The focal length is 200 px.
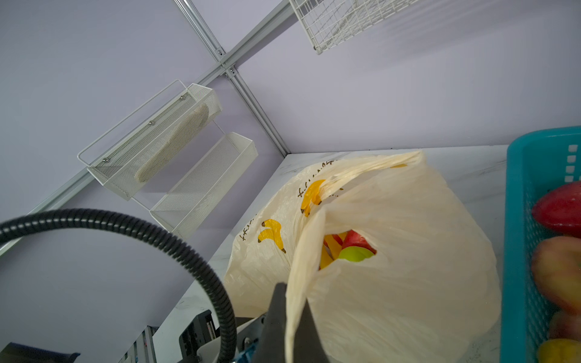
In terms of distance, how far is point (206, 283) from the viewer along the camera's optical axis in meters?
0.094

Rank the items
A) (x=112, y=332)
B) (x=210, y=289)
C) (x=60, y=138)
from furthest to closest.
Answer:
(x=112, y=332) > (x=60, y=138) > (x=210, y=289)

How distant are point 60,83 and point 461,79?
85.3cm

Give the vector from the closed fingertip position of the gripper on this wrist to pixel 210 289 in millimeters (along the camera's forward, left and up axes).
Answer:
(0, 34, 1)

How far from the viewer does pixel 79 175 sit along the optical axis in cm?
49.2

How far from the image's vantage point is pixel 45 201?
457 millimetres

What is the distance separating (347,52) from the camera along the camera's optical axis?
0.450 metres

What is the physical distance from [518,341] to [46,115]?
32.72 inches

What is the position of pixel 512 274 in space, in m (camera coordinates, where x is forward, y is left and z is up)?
(0.186, -0.207, -0.085)

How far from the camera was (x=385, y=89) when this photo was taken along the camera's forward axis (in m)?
0.458

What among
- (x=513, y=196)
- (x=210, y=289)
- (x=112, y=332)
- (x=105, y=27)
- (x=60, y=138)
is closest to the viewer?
(x=210, y=289)

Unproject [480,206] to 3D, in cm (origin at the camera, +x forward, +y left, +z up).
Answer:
(33.1, -31.7, -4.8)

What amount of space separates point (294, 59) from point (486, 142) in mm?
464

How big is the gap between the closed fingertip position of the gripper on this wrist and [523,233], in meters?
0.258

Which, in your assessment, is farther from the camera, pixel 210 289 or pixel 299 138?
pixel 299 138

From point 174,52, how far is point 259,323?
72.0 cm

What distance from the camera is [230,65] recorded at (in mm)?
676

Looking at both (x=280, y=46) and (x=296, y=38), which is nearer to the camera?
(x=296, y=38)

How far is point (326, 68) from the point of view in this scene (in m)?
0.507

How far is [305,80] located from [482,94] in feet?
1.246

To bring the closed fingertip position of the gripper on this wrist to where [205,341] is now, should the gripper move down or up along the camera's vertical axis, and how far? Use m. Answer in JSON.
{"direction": "down", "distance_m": 0.092}

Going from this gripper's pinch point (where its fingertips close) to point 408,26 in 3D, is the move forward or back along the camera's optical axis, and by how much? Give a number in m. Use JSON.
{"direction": "forward", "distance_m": 0.263}

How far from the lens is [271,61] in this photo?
0.594 metres

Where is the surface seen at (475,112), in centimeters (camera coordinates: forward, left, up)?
(38.6, -35.9, 11.3)

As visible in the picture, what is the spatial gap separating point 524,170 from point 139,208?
790 mm

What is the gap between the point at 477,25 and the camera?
309 millimetres

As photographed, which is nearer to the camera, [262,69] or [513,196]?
[513,196]
